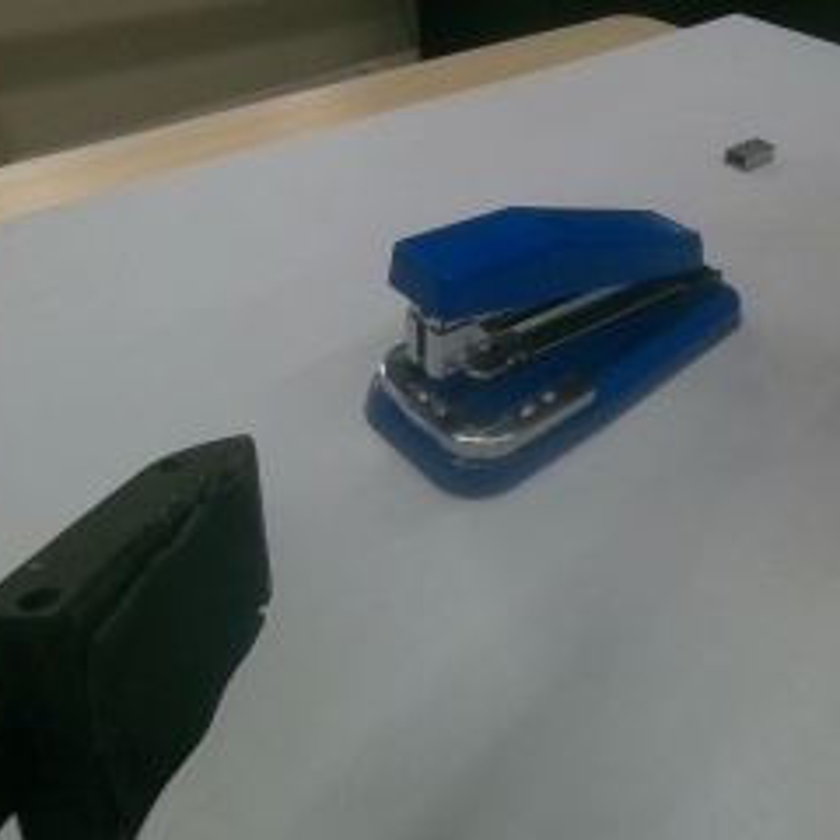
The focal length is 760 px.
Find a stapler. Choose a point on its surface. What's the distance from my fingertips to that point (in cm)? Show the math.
Where the fingertips would meet: at (586, 470), depth ≈ 11.4 cm
Stapler: at (568, 306), depth ≈ 22.7 cm
Forward = object depth - fingertip depth = 22.7 - 11.4 = 11.3 cm
Right of the fingertips ≈ 0.4 cm
Down from the fingertips ≈ -4.1 cm
Distance = sqrt(forward^2 + right^2 + down^2) = sqrt(11.3^2 + 0.4^2 + (-4.1)^2) = 12.0 cm
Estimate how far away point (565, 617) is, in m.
0.18
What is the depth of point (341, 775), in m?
0.15
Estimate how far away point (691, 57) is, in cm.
48.5
